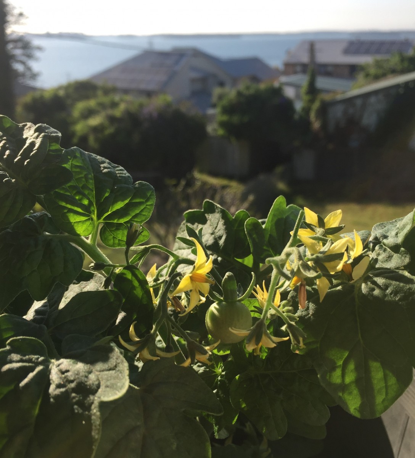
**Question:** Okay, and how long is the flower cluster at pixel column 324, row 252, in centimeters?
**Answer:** 4.6 centimeters

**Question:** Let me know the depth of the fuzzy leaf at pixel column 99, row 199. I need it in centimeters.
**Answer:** 31.2 centimeters

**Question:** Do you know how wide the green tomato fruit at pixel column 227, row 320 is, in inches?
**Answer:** 0.8 inches

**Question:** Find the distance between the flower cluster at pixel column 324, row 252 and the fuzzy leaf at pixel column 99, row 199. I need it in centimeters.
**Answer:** 10.7 centimeters

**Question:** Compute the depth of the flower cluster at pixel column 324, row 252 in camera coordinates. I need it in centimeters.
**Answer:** 29.6 centimeters

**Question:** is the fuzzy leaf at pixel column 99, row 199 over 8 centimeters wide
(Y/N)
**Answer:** N

